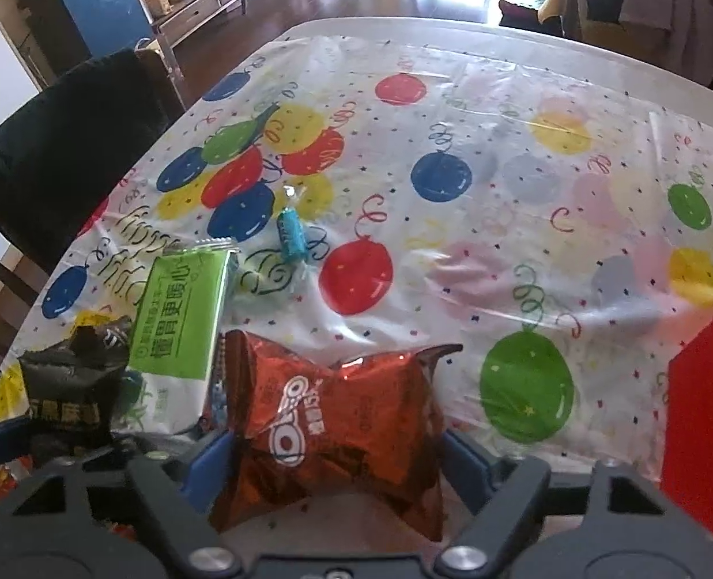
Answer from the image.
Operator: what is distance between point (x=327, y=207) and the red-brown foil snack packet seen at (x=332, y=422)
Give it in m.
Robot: About 0.157 m
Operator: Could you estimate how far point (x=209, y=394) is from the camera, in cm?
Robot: About 15.9 cm
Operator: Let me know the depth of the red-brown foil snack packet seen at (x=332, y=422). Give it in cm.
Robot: About 12.5 cm
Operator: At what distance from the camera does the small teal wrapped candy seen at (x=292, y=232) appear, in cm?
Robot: About 23.1 cm
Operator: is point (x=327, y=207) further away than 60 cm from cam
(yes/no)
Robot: No
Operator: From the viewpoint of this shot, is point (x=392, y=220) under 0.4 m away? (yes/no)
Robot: Yes
